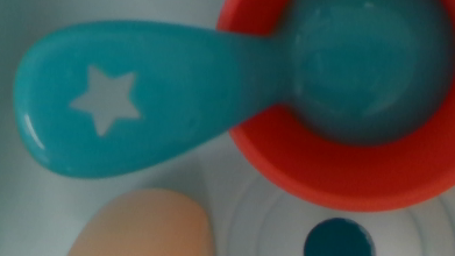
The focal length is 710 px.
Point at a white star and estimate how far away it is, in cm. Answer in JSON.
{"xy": [106, 100], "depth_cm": 12.3}
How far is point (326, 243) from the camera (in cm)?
18.4
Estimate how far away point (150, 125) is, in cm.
12.5
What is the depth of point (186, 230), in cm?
15.5
